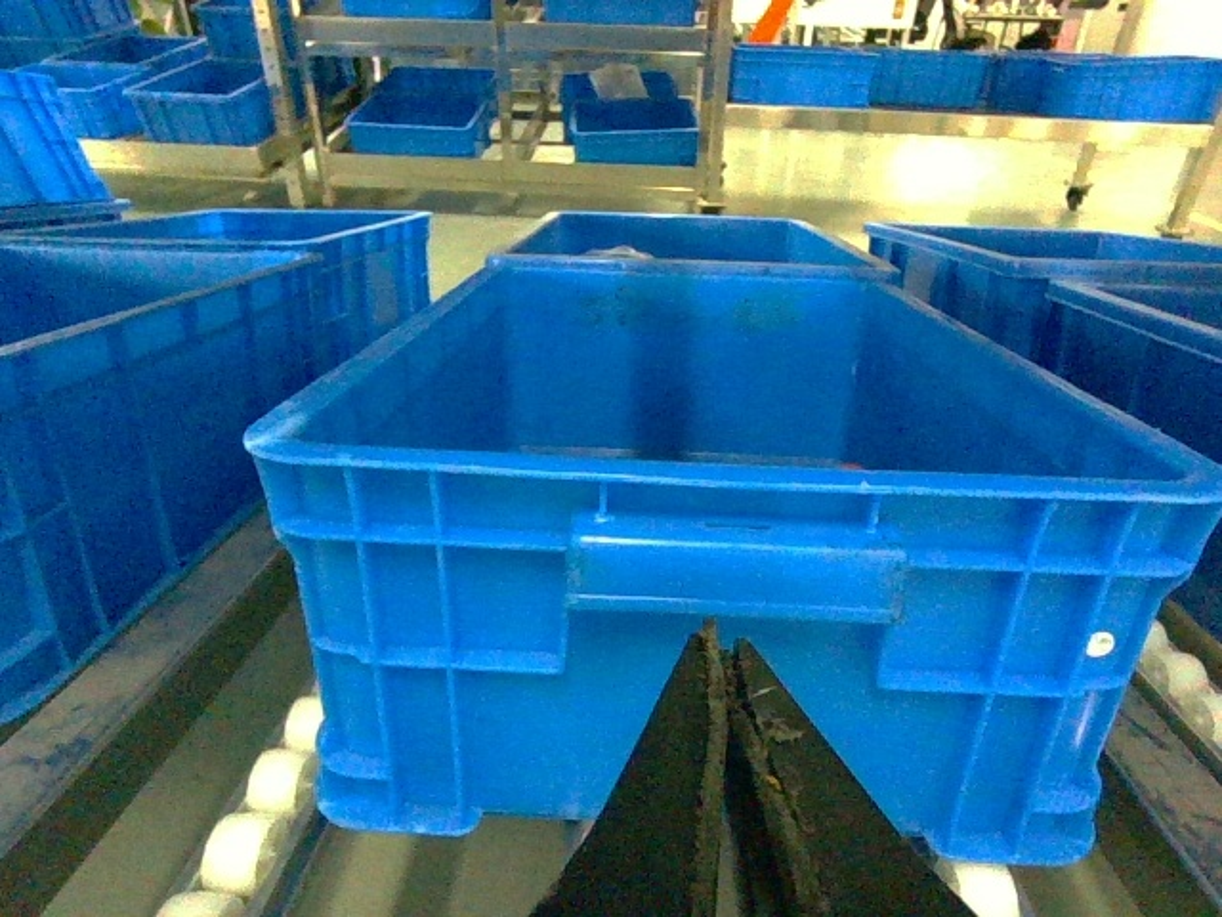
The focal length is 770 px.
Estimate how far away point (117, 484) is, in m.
0.405
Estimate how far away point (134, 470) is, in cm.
41.9
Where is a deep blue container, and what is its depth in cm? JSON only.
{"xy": [464, 558], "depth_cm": 24.7}
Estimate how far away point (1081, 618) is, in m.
0.251
